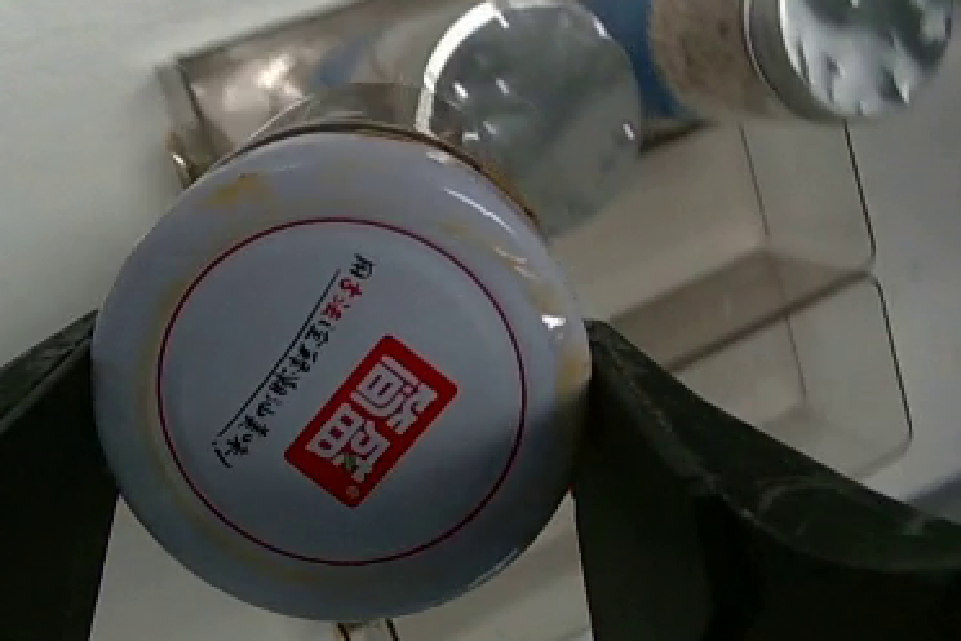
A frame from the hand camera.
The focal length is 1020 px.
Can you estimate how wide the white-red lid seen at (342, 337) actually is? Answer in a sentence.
The real width of the white-red lid seen at (342, 337) is roughly 6.0 cm.
